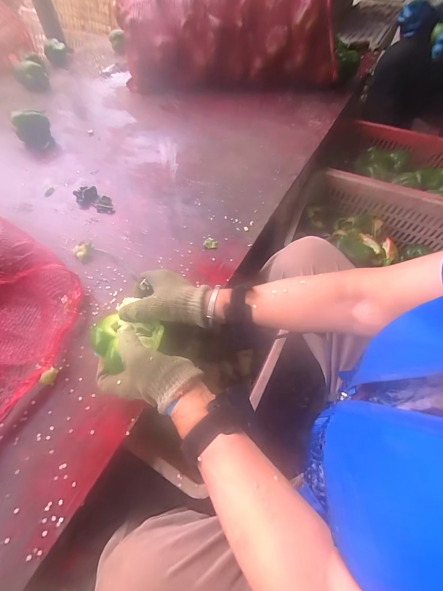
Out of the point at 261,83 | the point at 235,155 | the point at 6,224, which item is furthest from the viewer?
the point at 261,83

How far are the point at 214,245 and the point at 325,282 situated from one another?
250mm

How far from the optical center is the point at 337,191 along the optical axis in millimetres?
765

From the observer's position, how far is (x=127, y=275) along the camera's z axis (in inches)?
18.31

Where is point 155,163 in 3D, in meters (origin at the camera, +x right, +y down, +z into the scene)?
(-0.169, -0.335, 0.614)

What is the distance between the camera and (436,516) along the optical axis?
0.141m

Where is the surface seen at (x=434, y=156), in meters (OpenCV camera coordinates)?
(0.712, -0.476, 0.856)

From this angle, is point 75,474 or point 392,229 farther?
point 392,229

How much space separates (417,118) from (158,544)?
3.851 ft

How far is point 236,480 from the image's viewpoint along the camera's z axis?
23.7 cm

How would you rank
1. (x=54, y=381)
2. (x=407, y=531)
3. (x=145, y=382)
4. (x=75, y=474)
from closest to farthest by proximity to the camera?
(x=407, y=531), (x=145, y=382), (x=75, y=474), (x=54, y=381)

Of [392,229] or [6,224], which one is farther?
[392,229]

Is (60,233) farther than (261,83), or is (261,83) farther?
(261,83)

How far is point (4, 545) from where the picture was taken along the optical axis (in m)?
0.298

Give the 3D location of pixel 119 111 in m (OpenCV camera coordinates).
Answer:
(-0.315, -0.567, 0.734)

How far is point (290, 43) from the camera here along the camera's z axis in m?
0.661

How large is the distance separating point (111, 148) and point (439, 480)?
2.660 feet

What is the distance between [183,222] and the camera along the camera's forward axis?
0.526 meters

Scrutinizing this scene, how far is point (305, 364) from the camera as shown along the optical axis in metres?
0.739

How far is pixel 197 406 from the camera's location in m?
0.280

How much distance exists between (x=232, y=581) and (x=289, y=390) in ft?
1.636

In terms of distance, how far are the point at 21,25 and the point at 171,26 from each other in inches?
24.71

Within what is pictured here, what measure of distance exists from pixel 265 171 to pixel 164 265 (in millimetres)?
352
